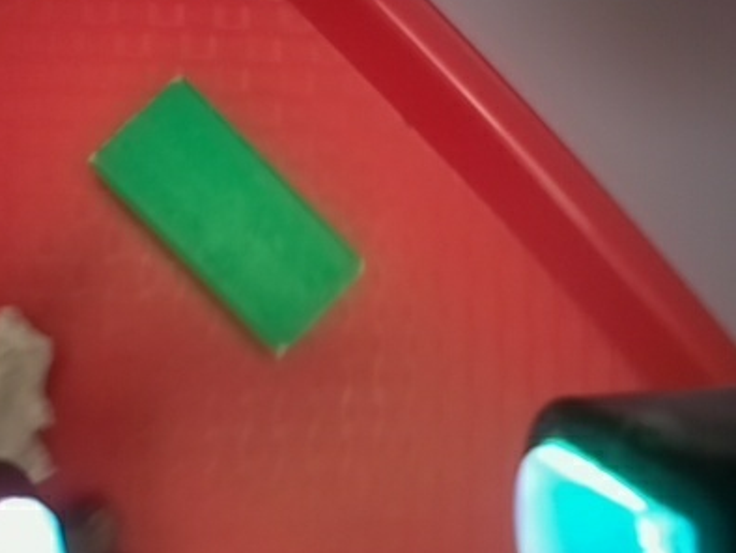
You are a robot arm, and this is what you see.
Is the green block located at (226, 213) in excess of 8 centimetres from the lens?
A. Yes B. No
A

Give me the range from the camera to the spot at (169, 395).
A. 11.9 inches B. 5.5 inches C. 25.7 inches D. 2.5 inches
B

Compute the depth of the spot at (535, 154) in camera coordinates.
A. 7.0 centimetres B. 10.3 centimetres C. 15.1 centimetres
C

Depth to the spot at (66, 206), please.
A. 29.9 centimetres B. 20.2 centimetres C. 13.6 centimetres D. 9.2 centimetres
C

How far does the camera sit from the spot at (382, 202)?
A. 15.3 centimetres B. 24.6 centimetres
A

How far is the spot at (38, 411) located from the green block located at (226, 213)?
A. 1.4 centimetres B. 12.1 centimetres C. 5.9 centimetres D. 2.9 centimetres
C

